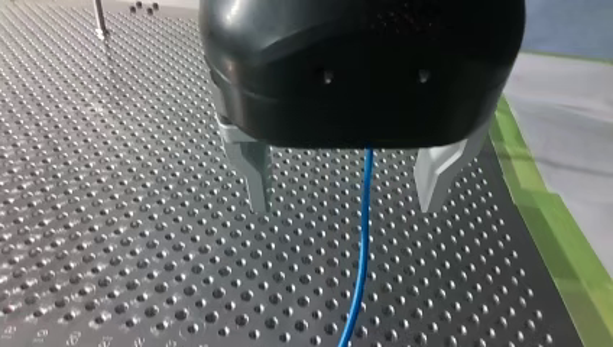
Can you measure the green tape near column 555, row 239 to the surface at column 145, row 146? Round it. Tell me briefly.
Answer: Best guess: 16 in.
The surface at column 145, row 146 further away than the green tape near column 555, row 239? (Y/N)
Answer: Y
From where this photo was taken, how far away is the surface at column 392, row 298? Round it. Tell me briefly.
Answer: 13 in, roughly.
